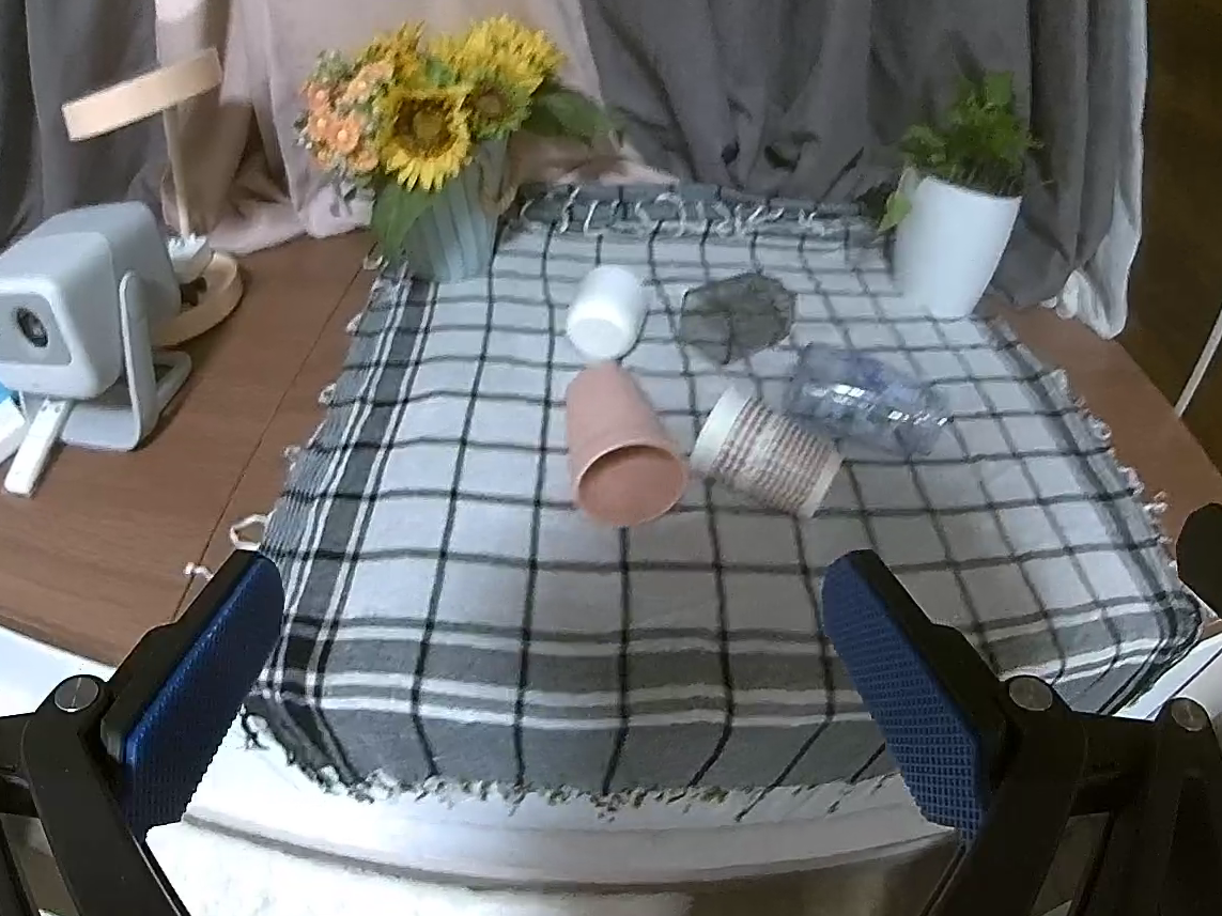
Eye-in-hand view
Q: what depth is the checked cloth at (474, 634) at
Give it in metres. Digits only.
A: 0.368
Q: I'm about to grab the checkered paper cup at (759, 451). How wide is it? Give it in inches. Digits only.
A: 2.3
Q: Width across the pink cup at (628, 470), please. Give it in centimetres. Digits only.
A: 6.7
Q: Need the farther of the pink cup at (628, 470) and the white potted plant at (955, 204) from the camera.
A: white potted plant
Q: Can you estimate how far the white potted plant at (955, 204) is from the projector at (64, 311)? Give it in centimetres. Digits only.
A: 80.1
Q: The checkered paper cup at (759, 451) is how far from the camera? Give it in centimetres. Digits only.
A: 41.6
